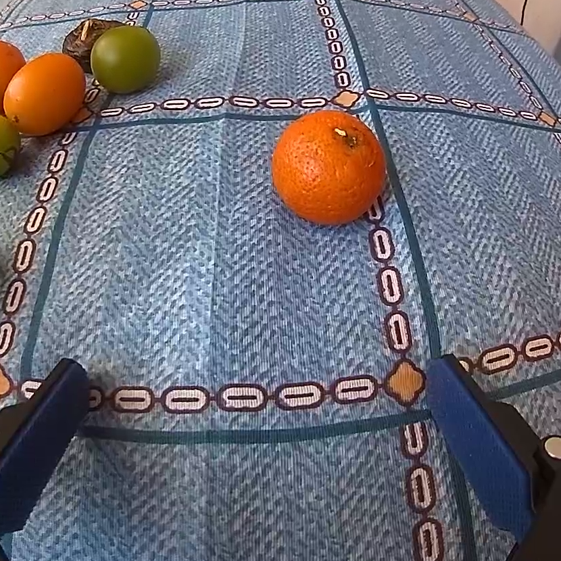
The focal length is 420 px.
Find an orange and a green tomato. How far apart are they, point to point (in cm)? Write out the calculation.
Orange: pixel (326, 157), depth ≈ 12.6 cm
Green tomato: pixel (127, 51), depth ≈ 17.4 cm
Offset across the image ≈ 10.4 cm
Depth offset = 17.4 - 12.6 = 4.8 cm
Distance = sqrt(offset across the image^2 + depth offset^2) = sqrt(10.4^2 + 4.8^2) = 11.5 cm
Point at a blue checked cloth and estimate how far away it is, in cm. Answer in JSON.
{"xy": [259, 499], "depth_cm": 9.2}
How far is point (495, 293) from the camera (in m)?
0.124
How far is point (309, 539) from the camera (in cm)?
8.5
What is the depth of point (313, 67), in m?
0.204
